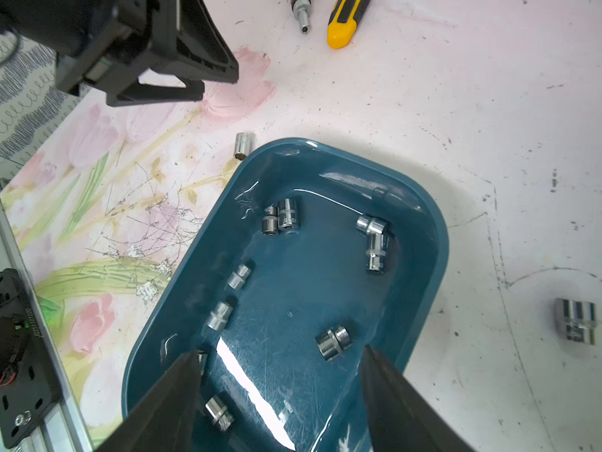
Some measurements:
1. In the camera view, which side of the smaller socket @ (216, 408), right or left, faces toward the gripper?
right
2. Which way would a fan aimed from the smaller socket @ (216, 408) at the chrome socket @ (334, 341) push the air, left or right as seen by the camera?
right
